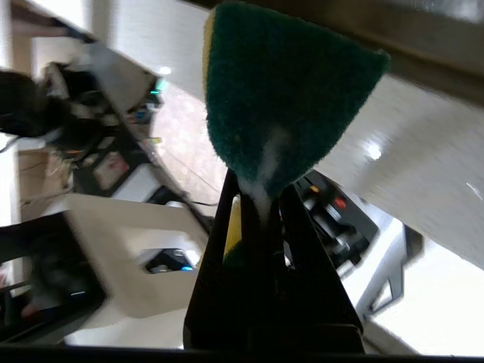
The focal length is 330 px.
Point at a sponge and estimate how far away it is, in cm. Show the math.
Pixel: (292, 77)
Edge pixels: (204, 82), (340, 137)
Span in pixels = √((340 − 204)² + (137 − 82)²) = 147 px
Physical span ≈ 4.2 cm
Depth = focal length × physical span / span in pixels = 330 × 4.2 / 147 = 9.4 cm
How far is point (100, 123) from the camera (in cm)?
60.3
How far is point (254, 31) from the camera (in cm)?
8.6
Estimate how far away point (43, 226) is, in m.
0.275
